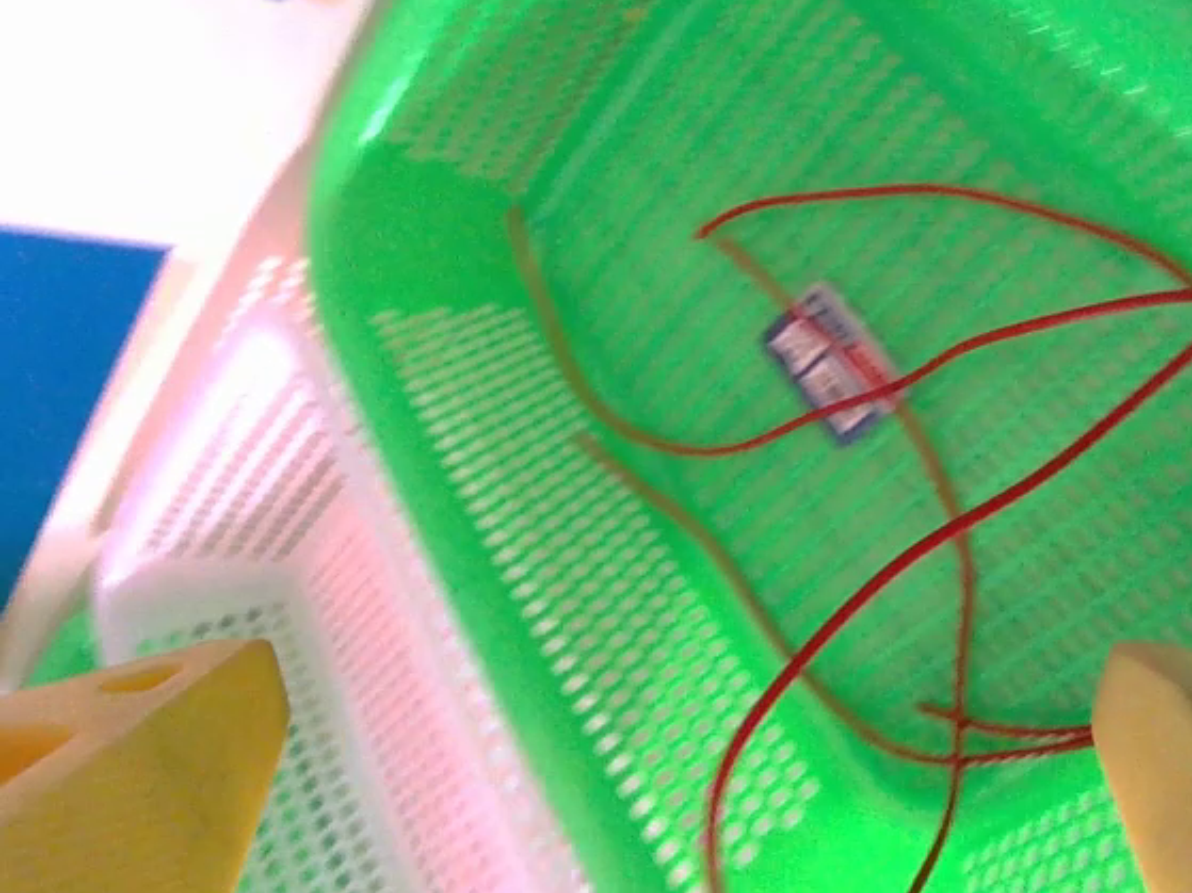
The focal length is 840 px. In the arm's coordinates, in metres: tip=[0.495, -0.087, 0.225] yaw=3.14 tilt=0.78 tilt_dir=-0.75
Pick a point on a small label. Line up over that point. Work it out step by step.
Small label: at (826, 352)
Going straight down, the gripper lands at: (1076, 513)
Offset right in the picture ≈ -0.083 m
Offset up in the picture ≈ 0.053 m
Picture right, in the arm's axes = (cos(yaw), sin(yaw)) = (cos(3.14), sin(3.14)) = (-1.000, 0.002)
Picture up, in the arm's axes = (-sin(yaw), cos(yaw)) = (-0.002, -1.000)
Move = offset right * picture right + offset up * picture up = -0.083 * (-1.000, 0.002) + 0.053 * (-0.002, -1.000) = (0.083, -0.053) m
Goal = tip + move = (0.495, -0.087) + (0.083, -0.053) = (0.578, -0.140) m
Length of the move = sqrt(0.083^2 + (-0.053)^2) = 0.098 m
Lined up to begin with (within 0.02 m)? 0.098 >= 0.02, so no
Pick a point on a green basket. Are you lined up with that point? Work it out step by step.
Green basket: at (627, 54)
Going straight down, the gripper lands at: (1076, 513)
Offset right in the picture ≈ -0.168 m
Offset up in the picture ≈ 0.181 m
Picture right, in the arm's axes = (cos(yaw), sin(yaw)) = (cos(3.14), sin(3.14)) = (-1.000, 0.002)
Picture up, in the arm's axes = (-sin(yaw), cos(yaw)) = (-0.002, -1.000)
Move = offset right * picture right + offset up * picture up = -0.168 * (-1.000, 0.002) + 0.181 * (-0.002, -1.000) = (0.168, -0.181) m
Goal = tip + move = (0.495, -0.087) + (0.168, -0.181) = (0.663, -0.268) m
Length of the move = sqrt(0.168^2 + (-0.181)^2) = 0.247 m
Lined up (within 0.02 m)? 0.247 >= 0.02, so no
